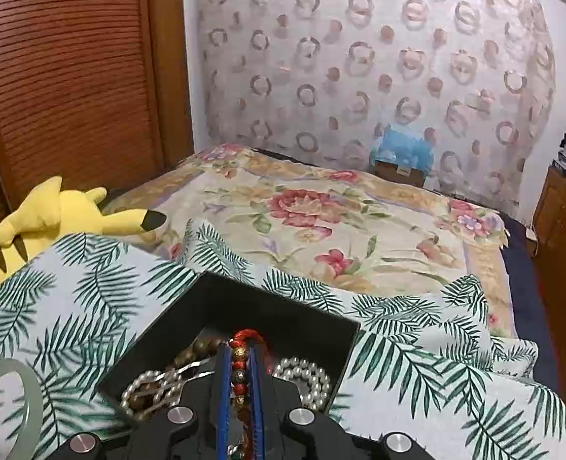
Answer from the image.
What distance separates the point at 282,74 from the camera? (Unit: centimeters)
185.7 cm or so.
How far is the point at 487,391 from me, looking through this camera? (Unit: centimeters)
The camera is 20.6 cm from the point at 487,391.
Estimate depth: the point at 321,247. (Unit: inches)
The point at 321,247 sits about 34.3 in away.
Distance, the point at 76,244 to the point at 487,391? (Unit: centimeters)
It's about 51.4 cm.
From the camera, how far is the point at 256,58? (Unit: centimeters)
184.6 cm or so.
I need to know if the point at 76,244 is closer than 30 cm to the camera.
No
